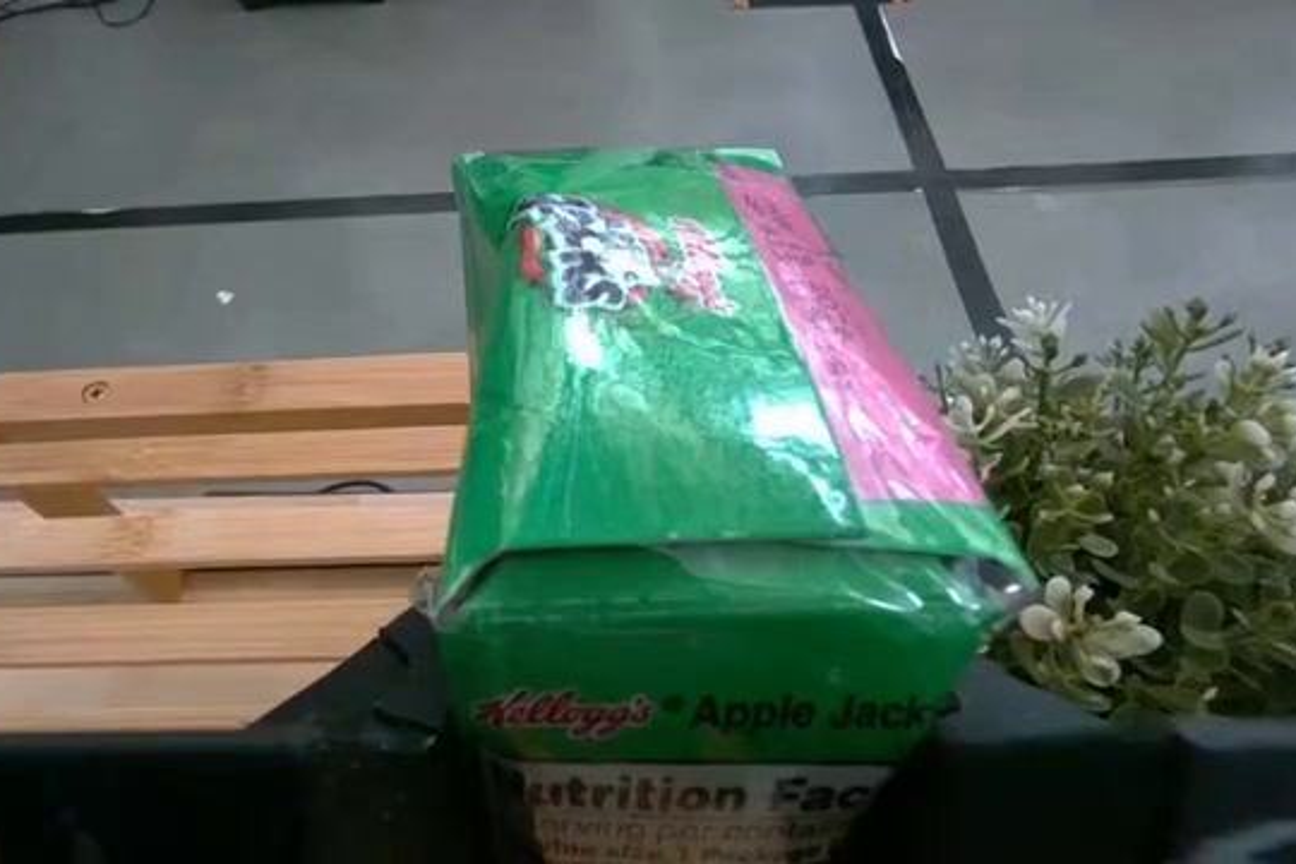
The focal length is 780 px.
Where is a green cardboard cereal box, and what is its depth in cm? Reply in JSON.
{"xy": [699, 418], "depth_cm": 6.1}
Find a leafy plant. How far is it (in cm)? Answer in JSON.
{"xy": [1148, 510], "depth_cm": 14.7}
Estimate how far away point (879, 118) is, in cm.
192.6
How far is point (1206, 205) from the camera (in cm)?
167.7
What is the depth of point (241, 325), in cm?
168.6
